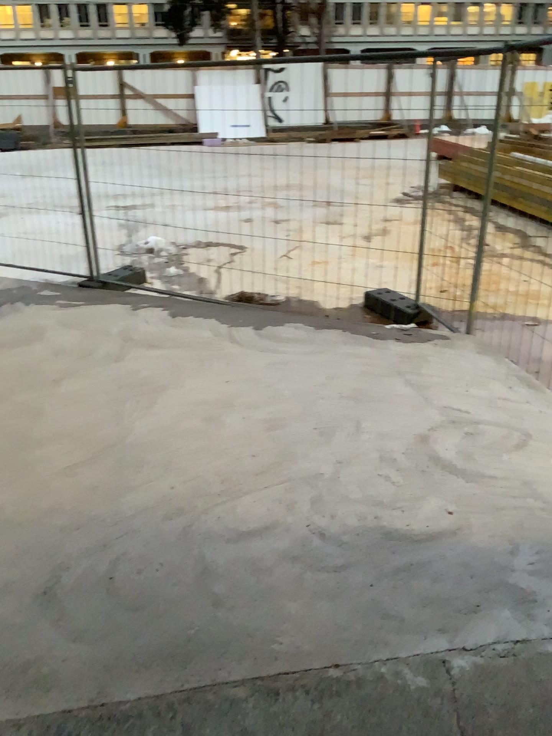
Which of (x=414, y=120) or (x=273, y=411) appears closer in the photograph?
(x=273, y=411)

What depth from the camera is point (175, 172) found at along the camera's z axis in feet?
15.6

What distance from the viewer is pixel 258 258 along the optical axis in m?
4.70

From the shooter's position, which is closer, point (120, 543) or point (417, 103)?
point (120, 543)

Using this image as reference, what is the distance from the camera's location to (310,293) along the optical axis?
15.2ft

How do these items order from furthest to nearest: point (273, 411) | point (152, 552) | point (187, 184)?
point (187, 184) → point (273, 411) → point (152, 552)

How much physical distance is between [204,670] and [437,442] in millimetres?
1486

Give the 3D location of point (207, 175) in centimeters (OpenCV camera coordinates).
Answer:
(-52, -141, 466)

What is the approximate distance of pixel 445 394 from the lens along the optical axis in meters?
3.16

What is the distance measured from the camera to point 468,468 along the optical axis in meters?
2.48

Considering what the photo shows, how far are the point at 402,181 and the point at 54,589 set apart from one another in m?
3.15

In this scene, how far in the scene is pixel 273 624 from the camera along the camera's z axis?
173 centimetres

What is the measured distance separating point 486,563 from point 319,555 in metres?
0.53

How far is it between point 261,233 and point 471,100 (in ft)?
5.67

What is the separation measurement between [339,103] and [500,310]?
5.54 ft

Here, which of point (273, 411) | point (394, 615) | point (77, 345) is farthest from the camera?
point (77, 345)

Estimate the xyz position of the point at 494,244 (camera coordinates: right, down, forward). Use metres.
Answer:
(1.30, -0.69, 3.62)

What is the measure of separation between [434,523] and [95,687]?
1.21 metres

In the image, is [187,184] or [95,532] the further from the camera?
[187,184]

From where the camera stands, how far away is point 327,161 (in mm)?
4152

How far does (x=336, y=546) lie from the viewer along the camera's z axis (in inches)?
80.7

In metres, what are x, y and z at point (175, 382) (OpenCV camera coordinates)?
(-0.56, 0.13, 3.46)

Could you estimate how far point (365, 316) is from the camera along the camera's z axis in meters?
4.39
